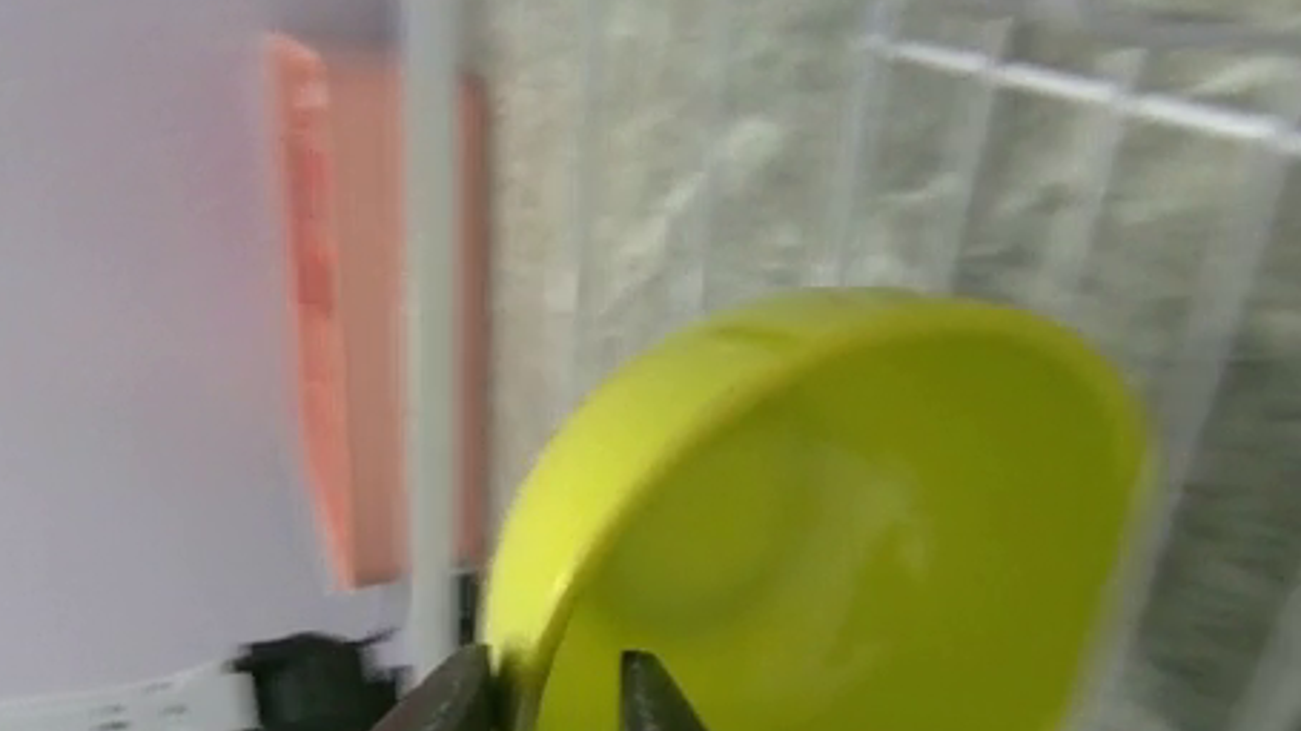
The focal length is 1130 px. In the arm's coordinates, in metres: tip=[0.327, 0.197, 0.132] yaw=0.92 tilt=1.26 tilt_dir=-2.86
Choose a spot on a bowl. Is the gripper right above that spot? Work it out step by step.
Bowl: pixel (849, 503)
Going straight down, the gripper lands at: (554, 672)
Gap right in the picture ≈ -0.035 m, after correcting for the viewing angle (in raw pixels, the point is right of the landing spot)
Gap up in the picture ≈ 0.008 m
Picture right, in the arm's axes = (cos(yaw), sin(yaw)) = (cos(0.92), sin(0.92)) = (0.606, 0.796)
Picture up, in the arm's axes = (-sin(yaw), cos(yaw)) = (-0.796, 0.606)
Move = gap right × picture right + gap up × picture up = -0.035 × (0.606, 0.796) + 0.008 × (-0.796, 0.606) = (-0.028, -0.023) m
Goal = tip + move = (0.327, 0.197) + (-0.028, -0.023) = (0.299, 0.174) m
Distance to move = √((-0.028)² + (-0.023)²) = 0.036 m
Lined up (within 0.02 m)? 0.036 ≥ 0.02, so no
